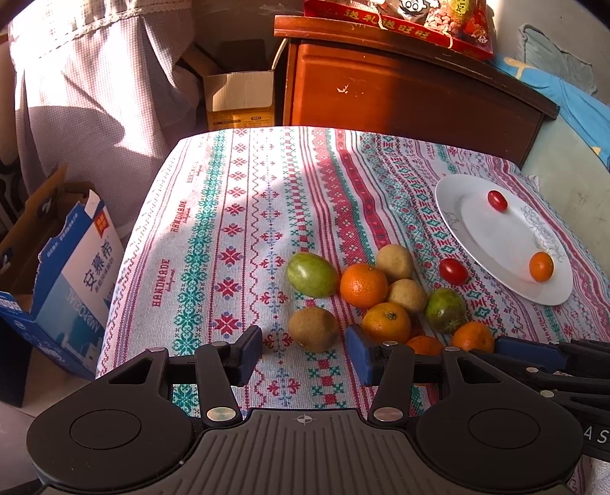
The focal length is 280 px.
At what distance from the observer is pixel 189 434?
0.165 feet

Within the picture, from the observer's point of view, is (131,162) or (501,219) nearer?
(501,219)

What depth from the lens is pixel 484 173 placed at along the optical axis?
0.365 m

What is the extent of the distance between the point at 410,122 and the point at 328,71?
5.58 inches

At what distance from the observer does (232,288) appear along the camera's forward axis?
0.193 meters

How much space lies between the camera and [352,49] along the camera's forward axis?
11.14 inches

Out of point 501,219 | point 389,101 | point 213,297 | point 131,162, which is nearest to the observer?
point 213,297

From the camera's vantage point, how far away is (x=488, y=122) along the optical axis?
0.353 metres

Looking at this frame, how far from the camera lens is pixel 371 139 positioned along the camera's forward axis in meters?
0.350

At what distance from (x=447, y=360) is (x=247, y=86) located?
499 millimetres

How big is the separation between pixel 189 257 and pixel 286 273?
7.5 cm

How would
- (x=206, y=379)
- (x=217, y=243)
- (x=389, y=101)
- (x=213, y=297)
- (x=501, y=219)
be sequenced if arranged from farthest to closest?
(x=389, y=101), (x=501, y=219), (x=217, y=243), (x=213, y=297), (x=206, y=379)

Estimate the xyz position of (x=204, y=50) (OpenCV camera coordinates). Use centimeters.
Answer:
(-26.4, -55.5, 55.1)

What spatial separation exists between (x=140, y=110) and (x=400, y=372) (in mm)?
477

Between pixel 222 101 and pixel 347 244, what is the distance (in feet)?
1.242

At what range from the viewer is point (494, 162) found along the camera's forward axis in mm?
389

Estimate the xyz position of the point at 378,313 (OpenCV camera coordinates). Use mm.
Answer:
(43, 30, 165)

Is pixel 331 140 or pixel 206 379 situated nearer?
pixel 206 379

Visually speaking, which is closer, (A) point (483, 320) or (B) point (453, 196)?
(A) point (483, 320)

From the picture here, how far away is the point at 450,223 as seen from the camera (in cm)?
24.5

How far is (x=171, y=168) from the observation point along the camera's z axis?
0.284 meters

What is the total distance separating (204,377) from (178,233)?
0.168 meters

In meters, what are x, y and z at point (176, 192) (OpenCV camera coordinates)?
(-0.127, -0.070, 0.254)
